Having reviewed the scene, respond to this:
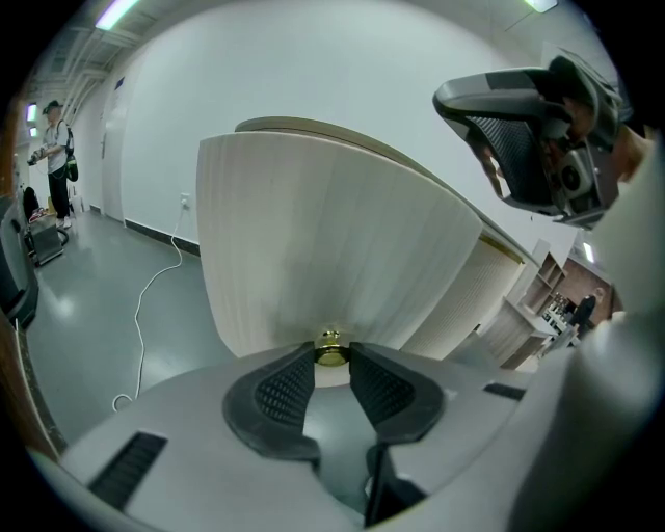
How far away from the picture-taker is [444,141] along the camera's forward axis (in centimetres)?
59.9

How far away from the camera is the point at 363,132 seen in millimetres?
641

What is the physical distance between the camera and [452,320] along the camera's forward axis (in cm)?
55.1

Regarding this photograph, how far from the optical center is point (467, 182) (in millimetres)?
671

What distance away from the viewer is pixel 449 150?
613mm

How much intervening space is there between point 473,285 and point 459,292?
0.062 m

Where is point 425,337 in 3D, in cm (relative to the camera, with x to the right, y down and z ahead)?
(42.7, 32.9, 62.1)

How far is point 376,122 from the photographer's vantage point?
0.607 metres

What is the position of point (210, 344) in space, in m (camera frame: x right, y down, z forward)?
(-0.654, 0.425, 0.663)

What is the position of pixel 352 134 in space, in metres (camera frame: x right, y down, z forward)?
(0.026, -0.169, 0.166)

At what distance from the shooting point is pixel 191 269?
3.066ft

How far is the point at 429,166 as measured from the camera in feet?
2.210

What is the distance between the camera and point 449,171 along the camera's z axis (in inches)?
26.24
